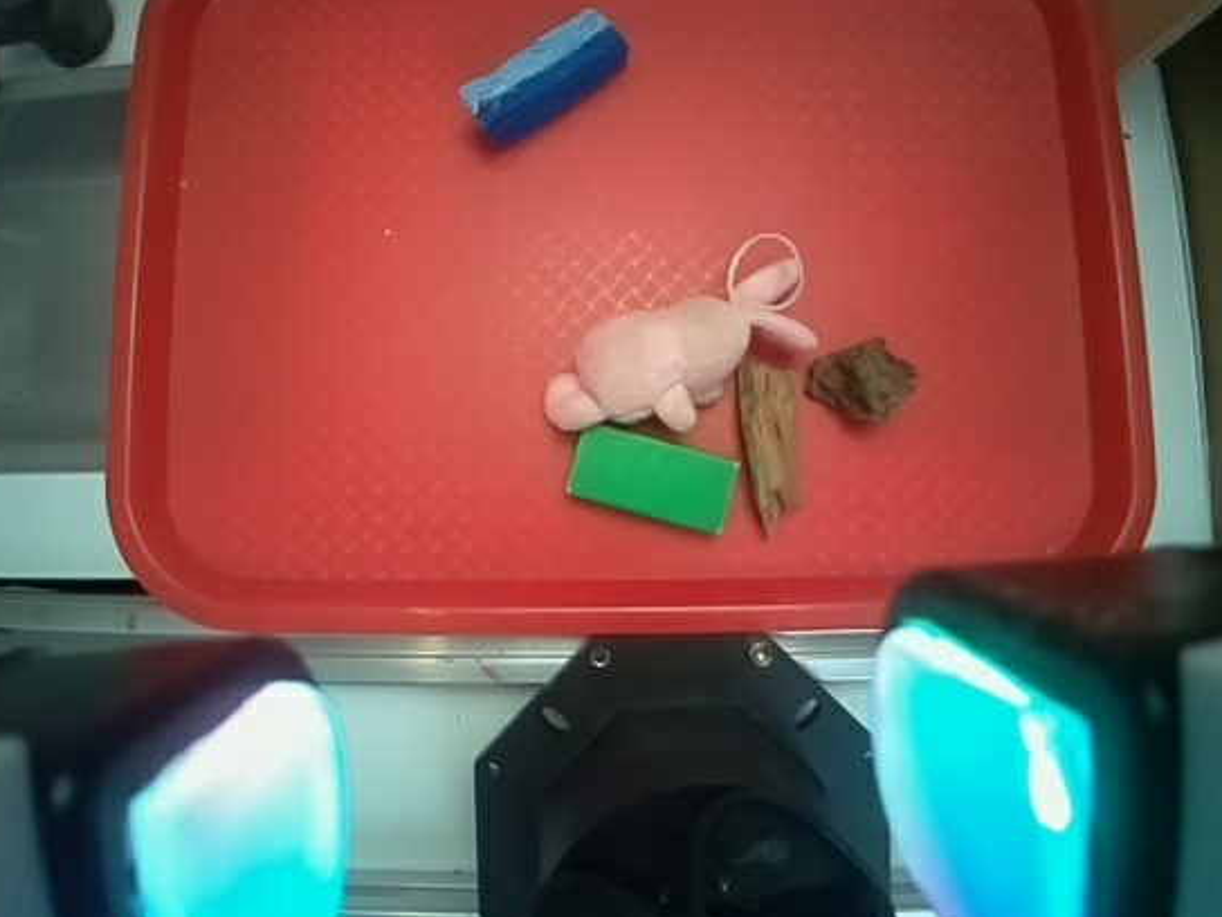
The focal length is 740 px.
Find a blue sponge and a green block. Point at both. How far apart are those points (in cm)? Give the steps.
Blue sponge: at (542, 77), depth ~ 29.5 cm
Green block: at (652, 479), depth ~ 29.2 cm
Difference in the image plane ~ 16.7 cm
Depth difference = 29.5 - 29.2 = 0.3 cm
Total distance = sqrt(difference in the image plane**2 + depth difference**2) = sqrt(16.7**2 + 0.3**2) = 16.7 cm
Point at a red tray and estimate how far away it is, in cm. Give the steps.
Pixel: (158, 320)
Opposite edges: (117, 266), (1135, 266)
Apparent size = 1135 - 117 = 1018 px
True size ~ 42.3 cm
Depth = focal length * true size / apparent size = 740 * 42.3 / 1018 = 30.7 cm
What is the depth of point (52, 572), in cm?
31.1
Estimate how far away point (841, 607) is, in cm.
28.2
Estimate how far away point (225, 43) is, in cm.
31.6
